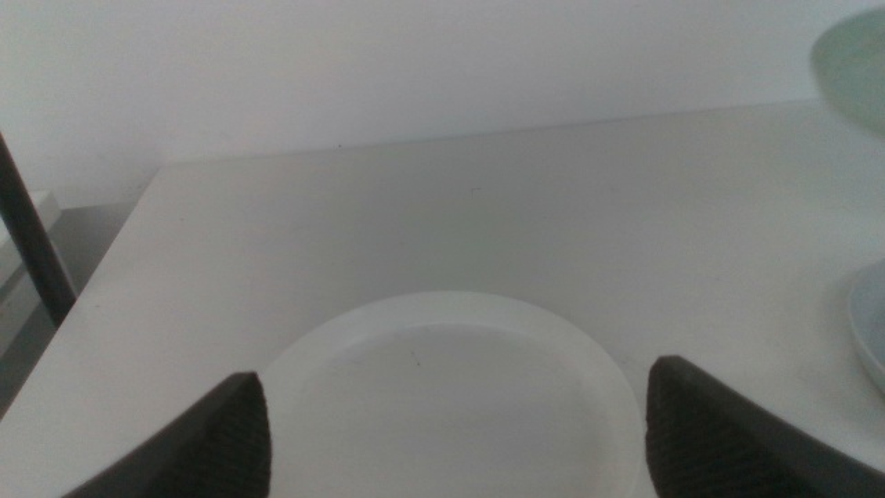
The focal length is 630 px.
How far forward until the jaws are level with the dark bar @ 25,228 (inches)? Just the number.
10.9
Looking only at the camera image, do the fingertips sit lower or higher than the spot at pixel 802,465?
higher
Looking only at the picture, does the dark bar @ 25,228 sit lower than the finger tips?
no
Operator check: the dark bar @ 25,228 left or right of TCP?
left
